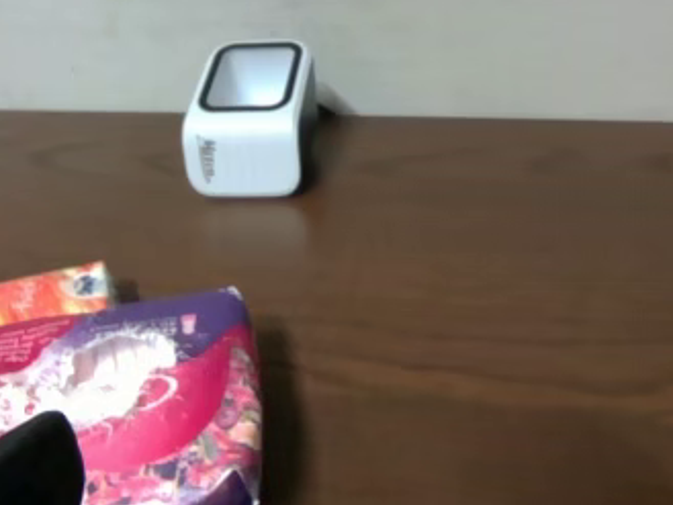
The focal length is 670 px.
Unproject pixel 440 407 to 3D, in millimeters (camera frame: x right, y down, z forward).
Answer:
(51, 74, 318)

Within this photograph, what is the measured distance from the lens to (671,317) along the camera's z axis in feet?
1.14

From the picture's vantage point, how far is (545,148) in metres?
0.53

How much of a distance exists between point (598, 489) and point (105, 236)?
36.1 centimetres

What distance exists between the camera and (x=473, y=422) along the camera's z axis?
1.011 ft

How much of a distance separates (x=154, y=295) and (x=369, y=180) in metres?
0.18

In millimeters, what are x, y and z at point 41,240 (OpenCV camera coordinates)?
(-206, -9, 487)

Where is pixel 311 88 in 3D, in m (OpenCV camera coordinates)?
(-0.018, -0.131, 0.528)

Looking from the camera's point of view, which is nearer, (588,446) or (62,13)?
(588,446)

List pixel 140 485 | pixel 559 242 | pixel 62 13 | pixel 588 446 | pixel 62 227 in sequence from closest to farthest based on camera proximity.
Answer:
pixel 140 485
pixel 588 446
pixel 559 242
pixel 62 227
pixel 62 13

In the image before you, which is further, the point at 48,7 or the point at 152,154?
the point at 48,7

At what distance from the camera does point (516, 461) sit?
11.31 inches

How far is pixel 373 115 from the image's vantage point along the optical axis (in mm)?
614

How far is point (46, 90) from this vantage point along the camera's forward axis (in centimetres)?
69.4

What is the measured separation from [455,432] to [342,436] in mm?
52

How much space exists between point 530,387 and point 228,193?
276 millimetres

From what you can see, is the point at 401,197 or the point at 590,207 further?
the point at 401,197

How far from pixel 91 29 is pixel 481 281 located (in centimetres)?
46.6

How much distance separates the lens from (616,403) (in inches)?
12.02

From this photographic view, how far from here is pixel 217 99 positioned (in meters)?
0.50

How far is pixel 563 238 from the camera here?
42.1cm

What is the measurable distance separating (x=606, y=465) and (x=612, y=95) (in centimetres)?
36.7

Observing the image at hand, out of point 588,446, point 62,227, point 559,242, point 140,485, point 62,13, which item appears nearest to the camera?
point 140,485
